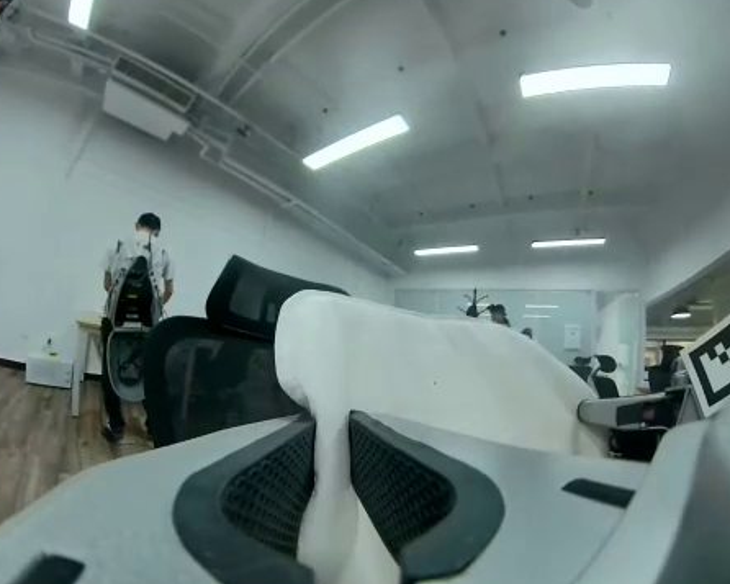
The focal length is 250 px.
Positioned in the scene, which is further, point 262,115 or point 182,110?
point 262,115

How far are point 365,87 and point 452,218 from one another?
3037 millimetres

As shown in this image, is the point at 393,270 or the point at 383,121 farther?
the point at 393,270

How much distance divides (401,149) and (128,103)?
3.332 m

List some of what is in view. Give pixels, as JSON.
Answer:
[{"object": "cream fabric", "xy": [333, 527]}]

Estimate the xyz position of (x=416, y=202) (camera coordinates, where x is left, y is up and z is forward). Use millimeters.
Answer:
(-994, 1684, 4557)

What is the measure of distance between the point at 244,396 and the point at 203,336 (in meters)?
0.127

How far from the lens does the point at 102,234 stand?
1667mm

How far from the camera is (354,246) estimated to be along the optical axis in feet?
15.394

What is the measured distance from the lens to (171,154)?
2.197m

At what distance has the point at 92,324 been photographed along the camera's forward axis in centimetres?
113.2

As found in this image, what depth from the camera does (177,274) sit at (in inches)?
93.08

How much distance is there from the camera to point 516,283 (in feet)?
15.590

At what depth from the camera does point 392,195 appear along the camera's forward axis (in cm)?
443.9

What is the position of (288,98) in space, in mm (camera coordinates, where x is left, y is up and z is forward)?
(813, 2285, 2384)

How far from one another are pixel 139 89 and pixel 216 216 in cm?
171.7

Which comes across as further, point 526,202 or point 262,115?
point 526,202

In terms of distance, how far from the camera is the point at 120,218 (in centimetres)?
181.1
